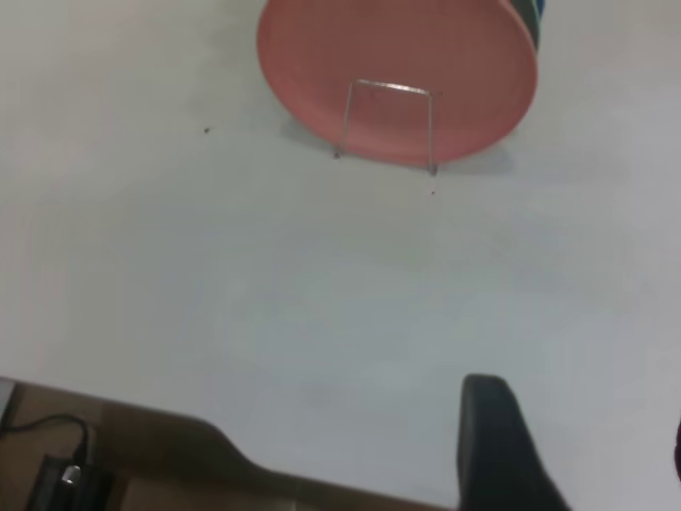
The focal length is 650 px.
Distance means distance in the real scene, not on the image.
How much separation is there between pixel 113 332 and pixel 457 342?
26.4cm

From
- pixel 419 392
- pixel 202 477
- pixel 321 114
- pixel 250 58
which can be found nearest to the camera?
pixel 419 392

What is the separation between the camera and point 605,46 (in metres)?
0.595

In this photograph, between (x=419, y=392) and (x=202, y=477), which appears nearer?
(x=419, y=392)

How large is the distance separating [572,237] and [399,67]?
19.3 cm

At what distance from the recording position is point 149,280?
0.521m

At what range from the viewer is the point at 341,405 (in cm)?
47.4

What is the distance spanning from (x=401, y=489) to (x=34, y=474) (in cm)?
96.1

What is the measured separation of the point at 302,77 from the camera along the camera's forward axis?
20.74 inches

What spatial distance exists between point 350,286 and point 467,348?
0.332ft

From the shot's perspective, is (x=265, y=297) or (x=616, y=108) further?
(x=616, y=108)

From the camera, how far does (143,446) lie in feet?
3.851

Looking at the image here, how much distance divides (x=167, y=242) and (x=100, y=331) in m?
0.088

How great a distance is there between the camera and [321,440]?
46.4cm

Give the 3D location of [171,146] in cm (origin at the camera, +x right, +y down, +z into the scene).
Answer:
(-14.4, -10.1, 57.2)

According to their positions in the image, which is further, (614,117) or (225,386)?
(614,117)

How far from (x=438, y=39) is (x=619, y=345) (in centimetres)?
26.1

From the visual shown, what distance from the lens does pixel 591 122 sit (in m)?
0.563

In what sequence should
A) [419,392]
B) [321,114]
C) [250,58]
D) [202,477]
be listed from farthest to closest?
[202,477] → [250,58] → [321,114] → [419,392]

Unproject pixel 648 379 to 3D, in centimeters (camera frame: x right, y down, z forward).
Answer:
(22.7, 8.6, 47.2)

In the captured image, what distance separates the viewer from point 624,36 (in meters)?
0.599

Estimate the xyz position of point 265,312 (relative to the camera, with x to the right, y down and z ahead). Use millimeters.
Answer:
(-54, 40, 506)

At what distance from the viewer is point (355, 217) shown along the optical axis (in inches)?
21.11
